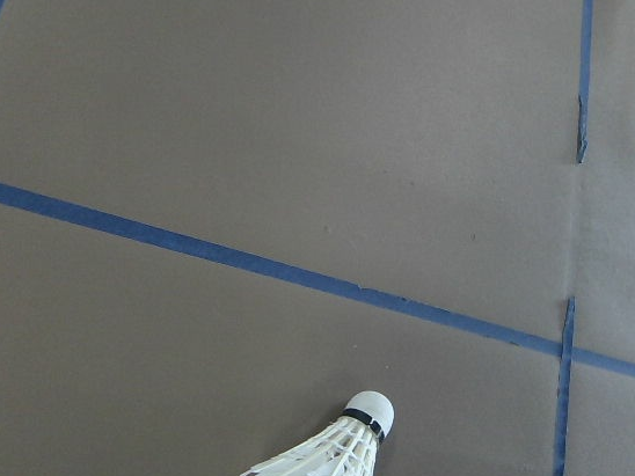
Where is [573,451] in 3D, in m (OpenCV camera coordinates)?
(0.176, 0.147, 0.370)

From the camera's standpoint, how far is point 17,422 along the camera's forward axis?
25.6 centimetres

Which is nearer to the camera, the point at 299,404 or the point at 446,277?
the point at 299,404

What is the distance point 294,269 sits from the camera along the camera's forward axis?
0.323 metres

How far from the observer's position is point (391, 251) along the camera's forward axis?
0.349m

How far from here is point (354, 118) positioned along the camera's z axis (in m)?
0.360

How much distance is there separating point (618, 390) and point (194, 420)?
1.007 feet

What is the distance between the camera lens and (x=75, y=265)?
280 mm

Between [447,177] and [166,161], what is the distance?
0.619 ft

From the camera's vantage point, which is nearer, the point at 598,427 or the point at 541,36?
the point at 598,427

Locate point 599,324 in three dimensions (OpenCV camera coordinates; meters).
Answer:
(0.211, 0.065, 0.402)

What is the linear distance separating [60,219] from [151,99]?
84mm

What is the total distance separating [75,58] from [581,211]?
365mm

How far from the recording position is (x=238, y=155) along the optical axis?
0.324 m

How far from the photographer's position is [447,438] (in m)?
0.337

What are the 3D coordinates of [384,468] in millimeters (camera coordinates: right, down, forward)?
(39, 135, 317)

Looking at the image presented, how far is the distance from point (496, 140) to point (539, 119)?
0.164 ft

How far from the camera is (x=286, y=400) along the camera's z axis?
1.000 ft

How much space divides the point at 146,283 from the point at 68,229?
0.155 feet

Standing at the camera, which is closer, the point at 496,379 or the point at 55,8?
the point at 55,8

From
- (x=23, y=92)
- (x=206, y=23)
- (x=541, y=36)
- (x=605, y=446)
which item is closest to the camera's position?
(x=23, y=92)

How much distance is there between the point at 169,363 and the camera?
0.286 m

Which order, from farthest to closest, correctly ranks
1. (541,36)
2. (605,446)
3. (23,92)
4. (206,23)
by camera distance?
(541,36) → (605,446) → (206,23) → (23,92)
